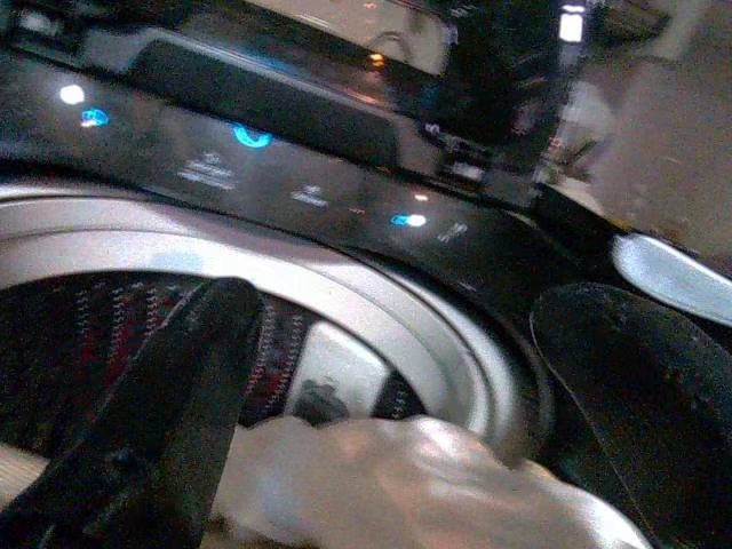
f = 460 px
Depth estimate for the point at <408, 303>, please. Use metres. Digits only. 0.449
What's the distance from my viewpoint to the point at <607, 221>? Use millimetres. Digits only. 360
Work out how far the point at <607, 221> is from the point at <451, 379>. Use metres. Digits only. 0.185
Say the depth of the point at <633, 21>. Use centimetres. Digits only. 98.1
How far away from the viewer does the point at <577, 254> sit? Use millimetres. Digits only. 362
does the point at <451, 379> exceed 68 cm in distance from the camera No.
